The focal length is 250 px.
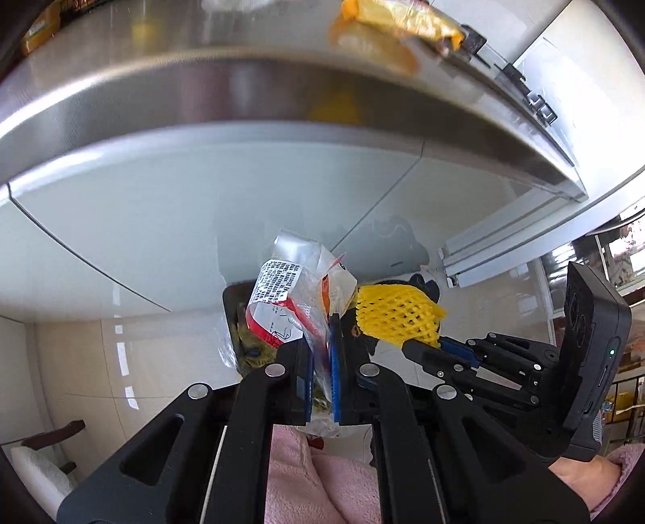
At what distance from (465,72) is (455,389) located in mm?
277

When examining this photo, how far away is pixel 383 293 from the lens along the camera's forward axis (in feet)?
0.615

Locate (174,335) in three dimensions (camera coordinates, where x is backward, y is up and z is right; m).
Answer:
(-0.675, -0.246, -0.479)

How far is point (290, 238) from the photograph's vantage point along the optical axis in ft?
0.370

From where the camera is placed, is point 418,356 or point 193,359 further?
point 193,359

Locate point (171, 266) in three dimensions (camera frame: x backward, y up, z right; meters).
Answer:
(-0.311, -0.009, -0.219)

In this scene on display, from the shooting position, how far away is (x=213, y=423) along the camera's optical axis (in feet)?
0.201

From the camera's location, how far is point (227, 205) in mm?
207

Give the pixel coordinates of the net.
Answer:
(397, 318)

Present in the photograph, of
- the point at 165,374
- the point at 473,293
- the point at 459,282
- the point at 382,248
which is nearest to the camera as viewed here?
the point at 382,248

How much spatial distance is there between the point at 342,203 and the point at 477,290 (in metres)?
1.256

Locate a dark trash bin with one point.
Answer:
[234, 320]

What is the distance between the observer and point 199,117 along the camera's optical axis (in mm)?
87

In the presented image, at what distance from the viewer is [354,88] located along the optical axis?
0.307ft

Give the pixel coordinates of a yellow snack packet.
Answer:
[398, 20]

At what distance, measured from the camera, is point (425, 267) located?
1.082m

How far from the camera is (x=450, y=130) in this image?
0.427ft

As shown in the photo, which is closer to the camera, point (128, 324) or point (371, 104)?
point (371, 104)

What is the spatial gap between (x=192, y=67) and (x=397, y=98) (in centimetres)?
9.6

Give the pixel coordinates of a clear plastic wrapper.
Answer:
(296, 296)

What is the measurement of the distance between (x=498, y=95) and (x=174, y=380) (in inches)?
39.69
